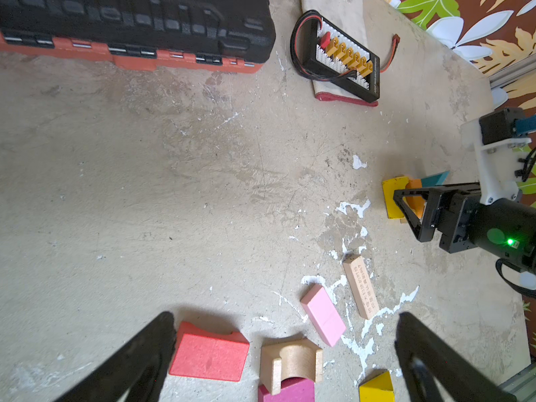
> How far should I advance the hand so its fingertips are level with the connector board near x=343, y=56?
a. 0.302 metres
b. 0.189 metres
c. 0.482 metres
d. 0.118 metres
a. 0.302 metres
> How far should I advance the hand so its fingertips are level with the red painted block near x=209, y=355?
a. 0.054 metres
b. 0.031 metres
a. 0.054 metres
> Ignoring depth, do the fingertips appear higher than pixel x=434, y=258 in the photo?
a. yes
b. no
b. no
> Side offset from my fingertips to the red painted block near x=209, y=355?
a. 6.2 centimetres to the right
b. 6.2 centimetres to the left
b. 6.2 centimetres to the left
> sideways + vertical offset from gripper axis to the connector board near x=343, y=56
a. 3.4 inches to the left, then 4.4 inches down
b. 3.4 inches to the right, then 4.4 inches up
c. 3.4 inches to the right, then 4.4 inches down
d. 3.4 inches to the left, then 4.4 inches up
b. 3.4 inches to the right, then 4.4 inches up
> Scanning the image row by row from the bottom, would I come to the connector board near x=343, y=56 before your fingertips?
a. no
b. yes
a. no
